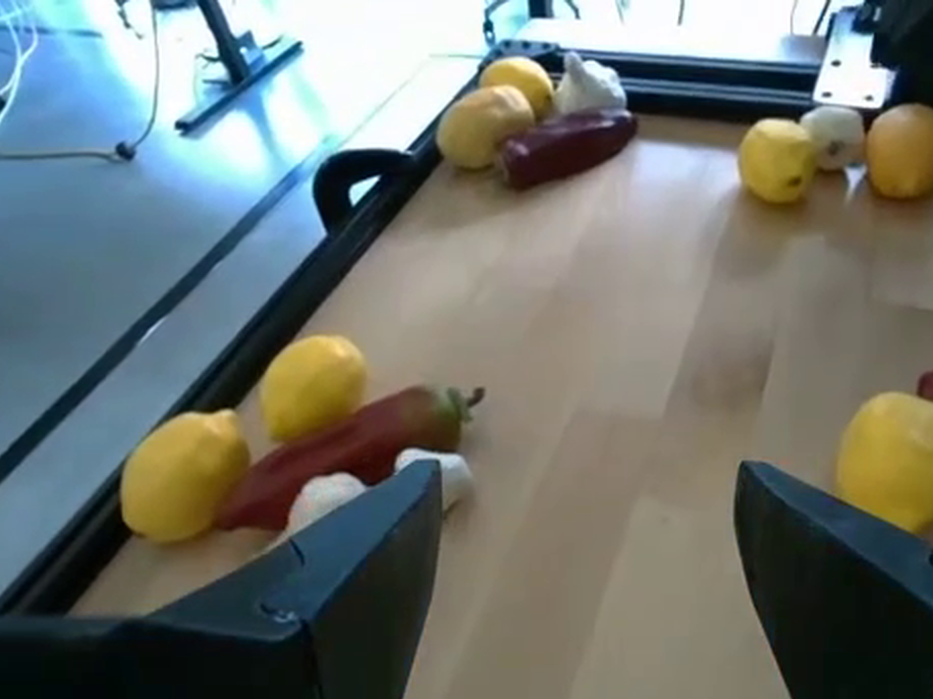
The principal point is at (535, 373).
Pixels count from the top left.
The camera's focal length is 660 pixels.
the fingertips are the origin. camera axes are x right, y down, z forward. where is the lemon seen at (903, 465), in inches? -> (5.7, 0.8, 6.5)
